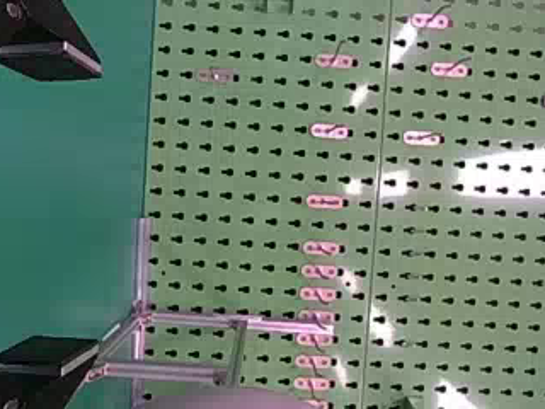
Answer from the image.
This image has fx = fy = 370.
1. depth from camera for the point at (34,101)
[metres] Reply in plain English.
The point at (34,101) has a depth from the camera of 0.414m.
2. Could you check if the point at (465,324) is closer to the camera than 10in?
No.
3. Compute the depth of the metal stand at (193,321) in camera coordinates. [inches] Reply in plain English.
From where the picture was taken, the metal stand at (193,321) is about 30.3in away.
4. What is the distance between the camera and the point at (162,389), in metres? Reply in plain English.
The depth of the point at (162,389) is 0.795m.
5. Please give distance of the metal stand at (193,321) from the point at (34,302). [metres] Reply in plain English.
Between the metal stand at (193,321) and the point at (34,302), the distance is 0.382m.
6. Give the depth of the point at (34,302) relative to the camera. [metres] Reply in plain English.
The point at (34,302) sits 0.430m from the camera.
